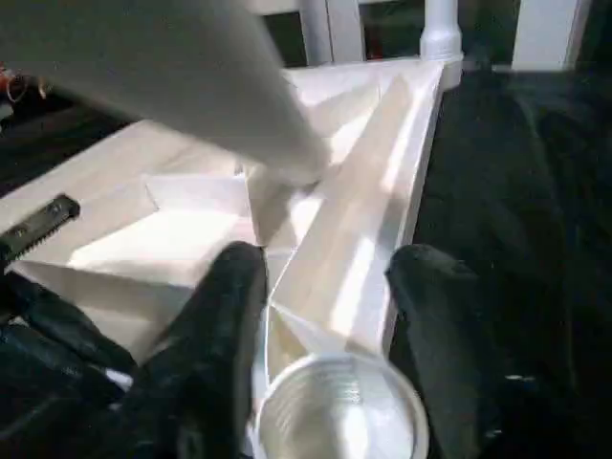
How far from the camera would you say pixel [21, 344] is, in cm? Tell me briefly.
Pixel [21, 344] lies at roughly 16.3 centimetres from the camera.
